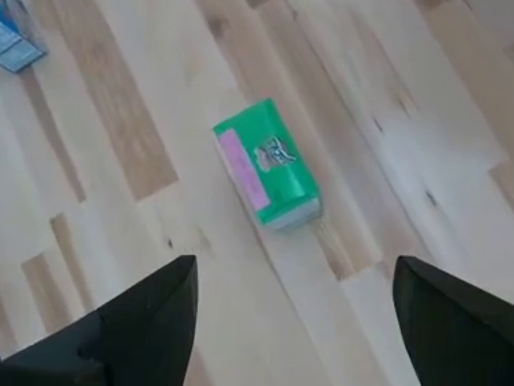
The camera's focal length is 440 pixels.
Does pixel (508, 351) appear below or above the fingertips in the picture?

Pixel (508, 351) appears below the fingertips in the picture.

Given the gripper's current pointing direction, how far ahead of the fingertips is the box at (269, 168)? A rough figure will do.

The box at (269, 168): 0.17 meters.

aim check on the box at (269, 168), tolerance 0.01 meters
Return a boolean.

False

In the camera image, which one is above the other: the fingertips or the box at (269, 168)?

In the camera image, the box at (269, 168) is above the fingertips.

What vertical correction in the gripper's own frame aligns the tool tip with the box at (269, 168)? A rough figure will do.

Go 0.02 meters down.

